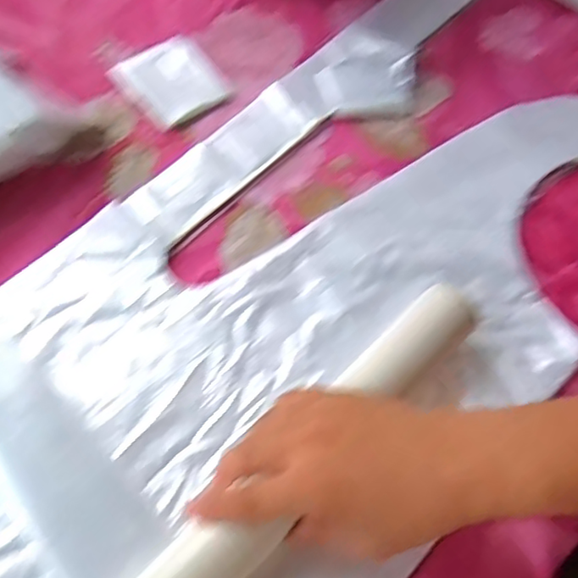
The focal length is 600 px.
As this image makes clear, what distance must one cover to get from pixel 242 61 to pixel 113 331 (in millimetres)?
261

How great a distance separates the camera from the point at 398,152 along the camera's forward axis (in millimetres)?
476

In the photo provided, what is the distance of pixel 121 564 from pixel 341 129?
343 millimetres

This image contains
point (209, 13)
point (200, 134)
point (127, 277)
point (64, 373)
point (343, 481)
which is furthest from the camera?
point (209, 13)

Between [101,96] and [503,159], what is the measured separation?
0.326 m

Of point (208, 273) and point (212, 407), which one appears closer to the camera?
point (212, 407)

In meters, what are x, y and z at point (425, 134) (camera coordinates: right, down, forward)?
(0.110, -0.125, 0.484)

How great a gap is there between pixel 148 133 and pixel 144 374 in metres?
0.200

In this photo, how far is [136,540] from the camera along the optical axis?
1.090 feet

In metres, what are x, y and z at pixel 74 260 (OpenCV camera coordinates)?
(-0.149, -0.020, 0.414)

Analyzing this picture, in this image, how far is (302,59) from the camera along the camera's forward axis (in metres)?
0.517

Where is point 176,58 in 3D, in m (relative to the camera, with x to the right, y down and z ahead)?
(-0.094, -0.193, 0.502)

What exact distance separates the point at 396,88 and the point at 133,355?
30.2cm

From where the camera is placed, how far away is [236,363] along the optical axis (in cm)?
38.5

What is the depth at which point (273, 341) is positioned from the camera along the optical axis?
0.391 m

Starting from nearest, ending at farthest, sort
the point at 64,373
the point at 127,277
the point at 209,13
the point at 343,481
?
the point at 343,481 < the point at 64,373 < the point at 127,277 < the point at 209,13

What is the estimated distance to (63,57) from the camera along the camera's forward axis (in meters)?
0.502

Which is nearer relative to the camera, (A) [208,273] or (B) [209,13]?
(A) [208,273]

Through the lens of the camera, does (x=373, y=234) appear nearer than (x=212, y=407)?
No

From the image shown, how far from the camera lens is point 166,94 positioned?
0.486 m

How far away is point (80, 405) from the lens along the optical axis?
362mm

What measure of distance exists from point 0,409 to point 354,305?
22.6 centimetres

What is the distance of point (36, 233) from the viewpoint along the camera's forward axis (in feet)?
1.435
